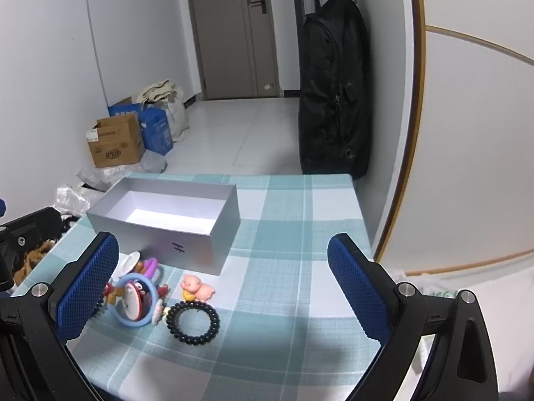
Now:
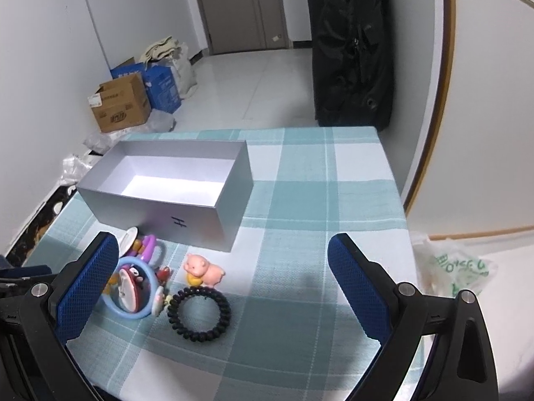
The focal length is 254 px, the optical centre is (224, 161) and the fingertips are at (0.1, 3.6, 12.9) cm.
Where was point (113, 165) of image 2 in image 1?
[118, 197]
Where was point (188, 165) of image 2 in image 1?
[184, 203]
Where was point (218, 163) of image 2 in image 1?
[211, 202]
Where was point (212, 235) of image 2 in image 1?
[204, 261]
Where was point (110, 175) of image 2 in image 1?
[115, 206]
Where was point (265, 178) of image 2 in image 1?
[250, 217]
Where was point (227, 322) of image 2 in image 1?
[216, 330]
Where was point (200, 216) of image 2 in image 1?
[196, 243]
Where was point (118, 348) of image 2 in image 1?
[120, 351]
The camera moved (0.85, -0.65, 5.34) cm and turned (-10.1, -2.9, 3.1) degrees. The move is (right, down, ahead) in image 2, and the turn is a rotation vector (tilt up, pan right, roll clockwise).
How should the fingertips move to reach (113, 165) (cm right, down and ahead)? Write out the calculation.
In image 1: (118, 197)
Lens distortion: small
Without the rotation = (118, 197) rotated by (10.1, 2.9, -3.1) degrees = (135, 157)
Parallax in x = 135 - 113 = 22 px
Pixels from centre = 135 - 224 = -89 px
Depth = (focal length * move right - pixels from centre * move ahead) / parallax = (254 * 0.85 - (-89) * 5.34) / 22 = (215.9 - (-475.26)) / 22 = 691.16 / 22 = 31.4 cm
Right of the camera ≈ -14.6 cm
Down from the camera ≈ 0.5 cm
From the fingertips = (right, down, depth) - fingertips = (-14.6, 0.5, 31.4) - (0.1, 3.6, 12.9) = (-14.7, -3.1, 18.5) cm
Would closing now pinch that exact spot? no
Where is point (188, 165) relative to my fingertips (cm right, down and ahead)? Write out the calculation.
In image 1: (184, 203)
Lens distortion: small
Without the rotation = (184, 203) rotated by (10.1, 2.9, -3.1) degrees = (199, 159)
Parallax in x = 199 - 188 = 11 px
Pixels from centre = 199 - 224 = -25 px
Depth = (focal length * move right - pixels from centre * move ahead) / parallax = (254 * 0.85 - (-25) * 5.34) / 11 = (215.9 - (-133.5)) / 11 = 349.4 / 11 = 31.8 cm
Right of the camera = (x - centre x) * depth / focal length = (188 - 224) * 31.8 / 254 = -4.5 cm
Down from the camera = (y - centre y) * depth / focal length = (165 - 161) * 31.8 / 254 = 0.5 cm
From the fingertips = (right, down, depth) - fingertips = (-4.5, 0.5, 31.8) - (0.1, 3.6, 12.9) = (-4.6, -3.1, 18.9) cm
Would closing now pinch that exact spot? no
